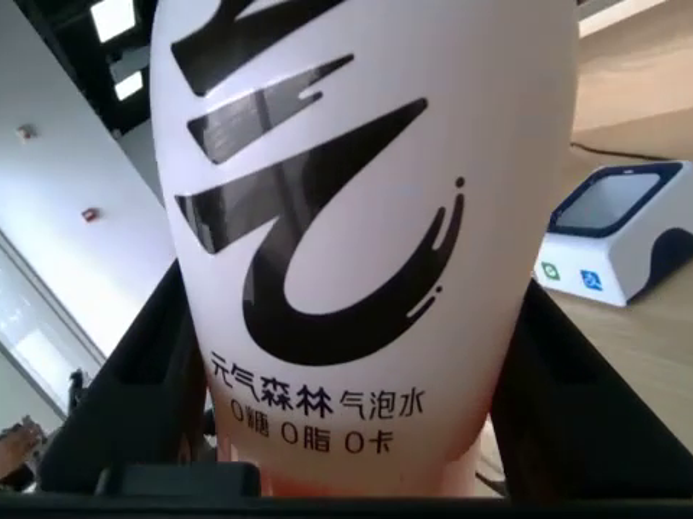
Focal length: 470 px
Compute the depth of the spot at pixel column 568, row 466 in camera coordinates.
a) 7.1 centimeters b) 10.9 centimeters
a

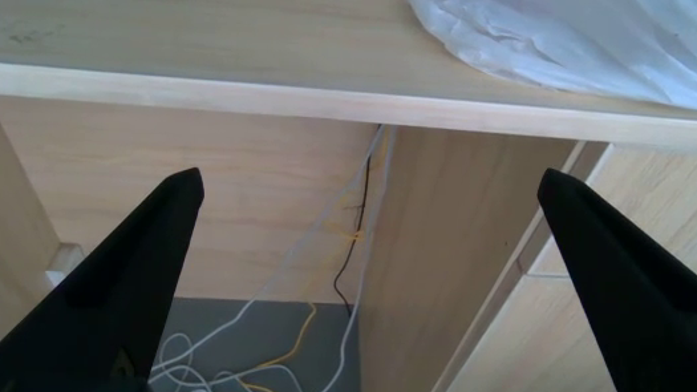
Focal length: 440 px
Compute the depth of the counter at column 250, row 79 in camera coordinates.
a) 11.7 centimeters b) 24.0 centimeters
b

